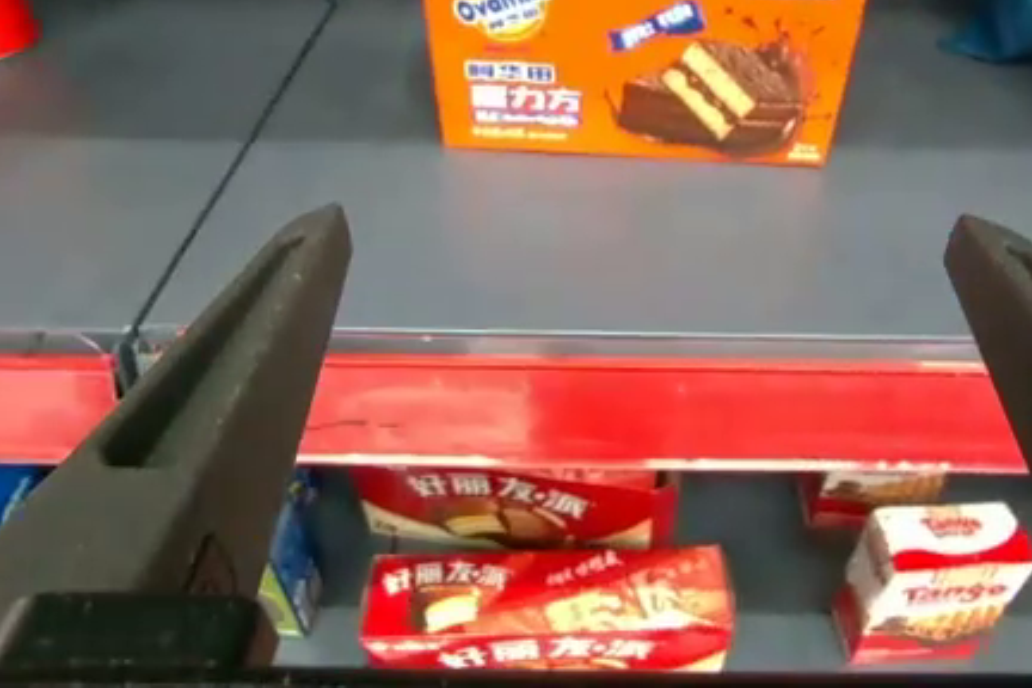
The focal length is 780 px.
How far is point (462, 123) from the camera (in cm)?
34.5
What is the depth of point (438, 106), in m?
0.34
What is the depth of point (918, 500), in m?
0.59
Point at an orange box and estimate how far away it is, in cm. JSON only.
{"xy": [641, 27], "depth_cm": 31.7}
